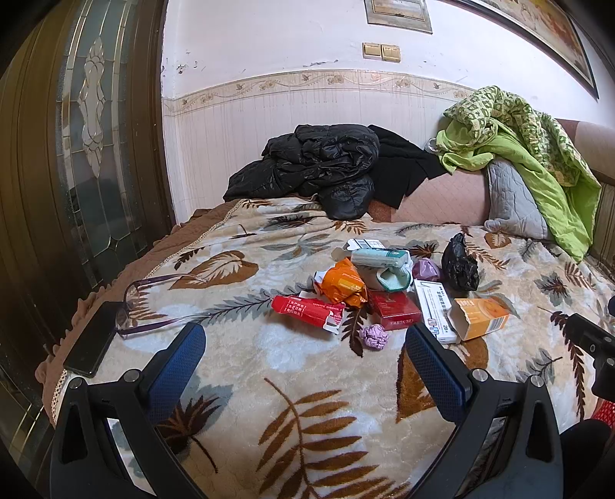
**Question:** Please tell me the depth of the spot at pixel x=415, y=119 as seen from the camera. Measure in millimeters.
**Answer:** Looks like 843 mm.

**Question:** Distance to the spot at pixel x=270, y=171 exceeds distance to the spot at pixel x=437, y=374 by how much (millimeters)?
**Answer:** The spot at pixel x=270, y=171 sits 680 mm further back.

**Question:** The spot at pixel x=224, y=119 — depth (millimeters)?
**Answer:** I'd say 910 mm.

